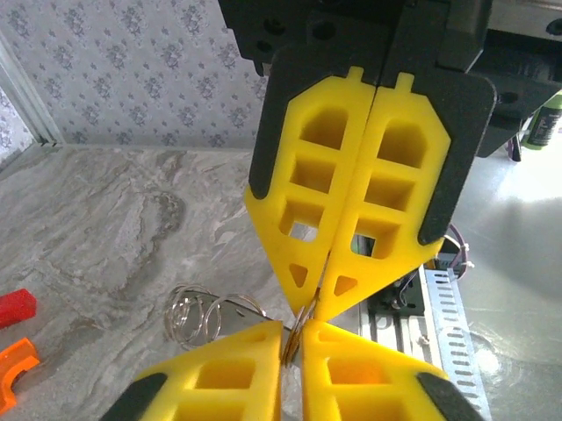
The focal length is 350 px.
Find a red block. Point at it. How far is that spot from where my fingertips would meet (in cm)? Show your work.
Where the fingertips would meet: at (290, 340), depth ≈ 9.3 cm
Red block: at (18, 304), depth ≈ 43.8 cm
Ahead = object depth - fingertip depth = 43.8 - 9.3 = 34.5 cm
Right of the fingertips ≈ -34.4 cm
Down from the fingertips ≈ 8.5 cm
Total distance = √(ahead² + right² + down²) = √(34.5² + (-34.4)² + 8.5²) = 49.5 cm
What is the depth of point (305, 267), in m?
0.090
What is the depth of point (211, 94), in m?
0.715
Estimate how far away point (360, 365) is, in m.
0.071
